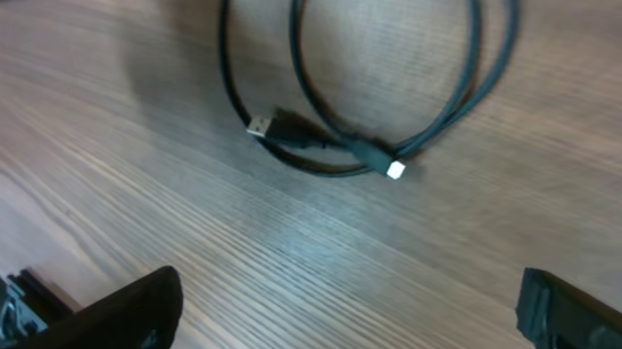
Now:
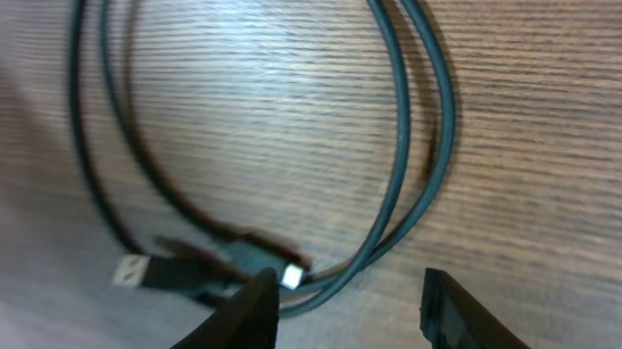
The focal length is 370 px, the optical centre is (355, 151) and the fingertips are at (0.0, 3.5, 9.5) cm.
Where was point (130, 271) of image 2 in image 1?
[259, 125]
